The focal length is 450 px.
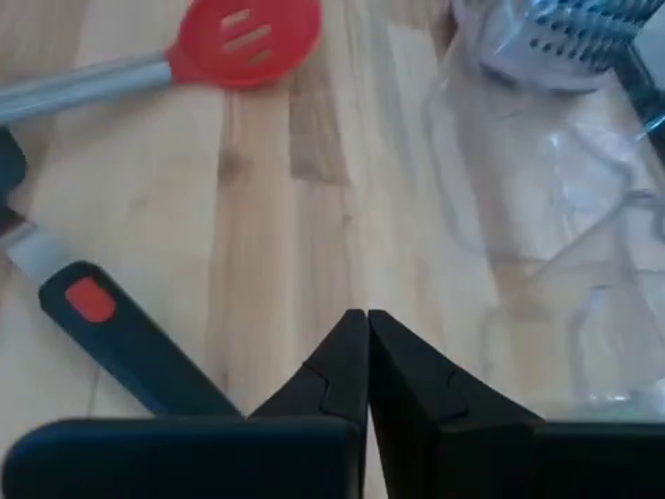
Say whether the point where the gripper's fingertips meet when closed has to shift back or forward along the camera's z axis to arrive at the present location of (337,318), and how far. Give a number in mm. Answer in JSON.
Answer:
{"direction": "forward", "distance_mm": 130}

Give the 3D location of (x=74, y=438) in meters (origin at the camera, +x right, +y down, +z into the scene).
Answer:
(-0.020, 0.014, 0.033)

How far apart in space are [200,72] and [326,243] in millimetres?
135

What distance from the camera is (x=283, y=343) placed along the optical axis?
8.78 inches

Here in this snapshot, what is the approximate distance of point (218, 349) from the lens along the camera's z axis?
211 mm

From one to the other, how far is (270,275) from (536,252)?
189 millimetres

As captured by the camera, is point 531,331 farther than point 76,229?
Yes

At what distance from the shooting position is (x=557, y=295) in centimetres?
29.8

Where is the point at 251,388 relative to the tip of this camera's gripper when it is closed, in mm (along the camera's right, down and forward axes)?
(-46, 46, 98)

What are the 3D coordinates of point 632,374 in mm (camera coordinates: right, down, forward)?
(191, 80, 286)

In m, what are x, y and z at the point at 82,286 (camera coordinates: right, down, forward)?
(-0.101, 0.015, 0.179)

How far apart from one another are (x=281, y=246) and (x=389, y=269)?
65 mm

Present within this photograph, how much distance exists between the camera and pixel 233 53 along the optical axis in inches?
11.34

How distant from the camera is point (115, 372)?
0.173m

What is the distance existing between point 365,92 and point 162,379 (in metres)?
0.247

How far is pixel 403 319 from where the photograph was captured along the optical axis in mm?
252

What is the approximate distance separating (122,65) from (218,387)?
0.186 metres

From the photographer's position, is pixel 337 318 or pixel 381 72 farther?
pixel 381 72

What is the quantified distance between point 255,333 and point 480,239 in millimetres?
164

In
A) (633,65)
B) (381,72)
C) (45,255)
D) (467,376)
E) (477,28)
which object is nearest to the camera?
(467,376)

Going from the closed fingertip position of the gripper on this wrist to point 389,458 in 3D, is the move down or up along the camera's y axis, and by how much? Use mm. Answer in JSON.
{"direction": "down", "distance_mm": 18}

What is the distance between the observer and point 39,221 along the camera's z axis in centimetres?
21.2

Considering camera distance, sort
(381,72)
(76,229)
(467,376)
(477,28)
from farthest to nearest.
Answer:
1. (477,28)
2. (381,72)
3. (76,229)
4. (467,376)

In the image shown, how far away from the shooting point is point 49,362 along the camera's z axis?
0.185 metres

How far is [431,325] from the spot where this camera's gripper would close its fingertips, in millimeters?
156

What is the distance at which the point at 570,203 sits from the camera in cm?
34.8

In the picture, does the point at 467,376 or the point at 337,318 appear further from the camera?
the point at 337,318
